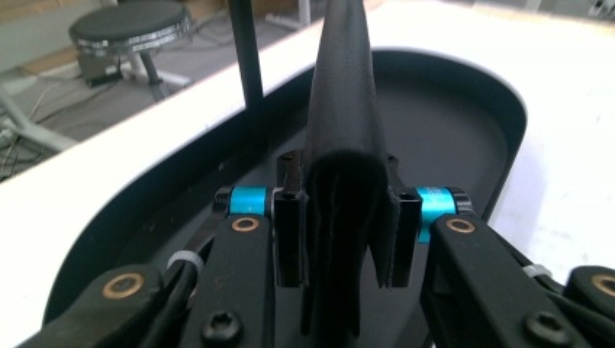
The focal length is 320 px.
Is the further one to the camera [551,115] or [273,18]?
[273,18]

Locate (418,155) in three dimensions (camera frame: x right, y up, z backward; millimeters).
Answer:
(75, 12, -213)

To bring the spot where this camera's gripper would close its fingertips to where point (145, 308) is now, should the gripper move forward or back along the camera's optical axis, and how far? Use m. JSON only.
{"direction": "back", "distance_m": 0.060}

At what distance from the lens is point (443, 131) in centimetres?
23.1

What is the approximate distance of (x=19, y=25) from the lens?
3.982ft

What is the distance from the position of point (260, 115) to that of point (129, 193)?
90 millimetres

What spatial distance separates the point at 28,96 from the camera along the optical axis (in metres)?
1.674

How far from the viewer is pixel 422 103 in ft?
0.844

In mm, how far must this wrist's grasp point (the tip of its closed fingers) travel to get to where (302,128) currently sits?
135

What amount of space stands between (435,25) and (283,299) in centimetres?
38.2

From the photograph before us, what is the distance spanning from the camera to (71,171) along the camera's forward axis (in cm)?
23.9

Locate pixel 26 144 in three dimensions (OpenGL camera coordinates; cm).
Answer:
(-123.0, 13.1, -136.7)

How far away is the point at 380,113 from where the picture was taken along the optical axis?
0.824ft

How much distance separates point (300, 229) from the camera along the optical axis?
3.29 inches

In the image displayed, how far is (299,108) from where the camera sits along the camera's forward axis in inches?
9.91

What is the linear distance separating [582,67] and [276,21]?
219.7 cm

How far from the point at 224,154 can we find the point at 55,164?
0.154m

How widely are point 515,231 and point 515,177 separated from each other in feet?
0.144

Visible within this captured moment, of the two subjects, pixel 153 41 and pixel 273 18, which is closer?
pixel 153 41

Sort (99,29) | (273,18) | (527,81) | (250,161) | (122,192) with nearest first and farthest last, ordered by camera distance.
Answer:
(122,192)
(250,161)
(527,81)
(99,29)
(273,18)

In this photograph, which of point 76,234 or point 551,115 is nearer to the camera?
point 76,234

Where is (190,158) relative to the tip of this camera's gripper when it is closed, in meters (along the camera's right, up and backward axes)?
(-0.078, 0.016, -0.071)

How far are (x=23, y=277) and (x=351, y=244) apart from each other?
17.9 centimetres

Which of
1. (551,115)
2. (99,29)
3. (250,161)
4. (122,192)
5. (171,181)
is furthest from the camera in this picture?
(99,29)

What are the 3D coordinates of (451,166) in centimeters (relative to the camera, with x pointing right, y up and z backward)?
(9.4, 0.5, -20.5)

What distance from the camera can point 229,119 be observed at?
0.199m

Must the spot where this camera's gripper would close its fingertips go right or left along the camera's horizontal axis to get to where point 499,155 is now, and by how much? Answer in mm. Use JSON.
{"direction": "right", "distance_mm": 117}
